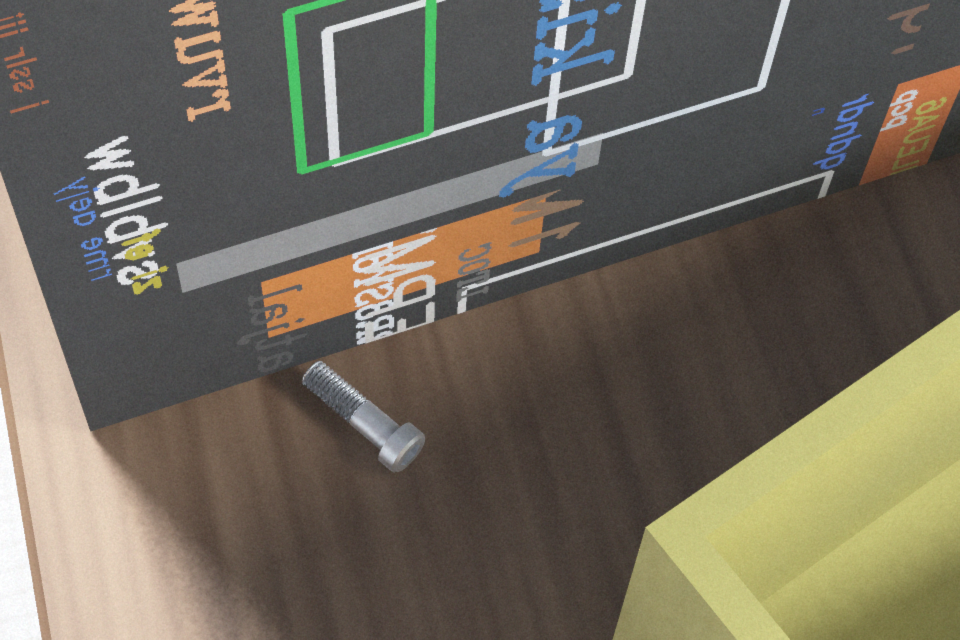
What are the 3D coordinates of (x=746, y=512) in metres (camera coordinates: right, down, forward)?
(0.040, 0.029, 0.295)

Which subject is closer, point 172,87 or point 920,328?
point 172,87

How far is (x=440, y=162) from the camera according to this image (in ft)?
1.104

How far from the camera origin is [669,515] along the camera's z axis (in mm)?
292

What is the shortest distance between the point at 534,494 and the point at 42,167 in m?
0.123

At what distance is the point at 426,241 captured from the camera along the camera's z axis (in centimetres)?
35.9

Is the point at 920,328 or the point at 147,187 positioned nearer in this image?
the point at 147,187

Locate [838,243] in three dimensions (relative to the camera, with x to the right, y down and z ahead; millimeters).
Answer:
(73, -16, 401)

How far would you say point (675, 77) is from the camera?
341 mm

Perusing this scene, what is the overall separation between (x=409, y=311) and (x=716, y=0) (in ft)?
0.304

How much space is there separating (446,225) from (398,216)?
0.013 metres

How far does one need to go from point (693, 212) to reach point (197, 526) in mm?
114

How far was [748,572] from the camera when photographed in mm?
332

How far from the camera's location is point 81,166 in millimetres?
299

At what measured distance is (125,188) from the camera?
308mm

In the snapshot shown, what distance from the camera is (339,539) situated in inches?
14.49
